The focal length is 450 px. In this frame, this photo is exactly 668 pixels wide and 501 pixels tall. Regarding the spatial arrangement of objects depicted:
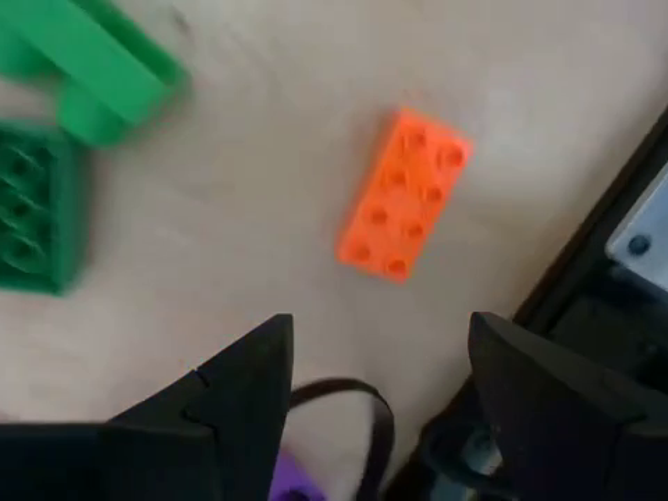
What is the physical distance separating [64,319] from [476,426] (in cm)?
20.3

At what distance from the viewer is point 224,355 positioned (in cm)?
8.0

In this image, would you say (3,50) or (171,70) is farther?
(171,70)

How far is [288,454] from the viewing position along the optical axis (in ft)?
0.78

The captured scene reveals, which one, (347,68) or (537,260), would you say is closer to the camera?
(347,68)

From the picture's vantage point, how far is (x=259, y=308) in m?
0.21

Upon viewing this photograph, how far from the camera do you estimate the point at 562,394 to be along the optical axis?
0.07m

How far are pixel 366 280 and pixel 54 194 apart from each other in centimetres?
13.1

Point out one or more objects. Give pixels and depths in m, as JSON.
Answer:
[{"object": "orange brick", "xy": [402, 194], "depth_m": 0.176}]

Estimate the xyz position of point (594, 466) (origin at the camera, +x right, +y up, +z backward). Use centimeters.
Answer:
(3.6, -3.0, -6.1)

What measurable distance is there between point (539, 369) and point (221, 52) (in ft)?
0.51

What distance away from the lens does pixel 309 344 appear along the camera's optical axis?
0.22m

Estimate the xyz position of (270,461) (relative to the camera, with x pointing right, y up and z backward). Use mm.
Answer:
(-12, -40, -85)

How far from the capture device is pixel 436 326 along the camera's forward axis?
0.22 m

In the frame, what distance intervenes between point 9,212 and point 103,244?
0.04m

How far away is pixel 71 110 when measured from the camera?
0.15m

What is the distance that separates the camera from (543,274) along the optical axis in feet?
0.72

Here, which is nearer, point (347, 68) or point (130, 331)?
point (347, 68)
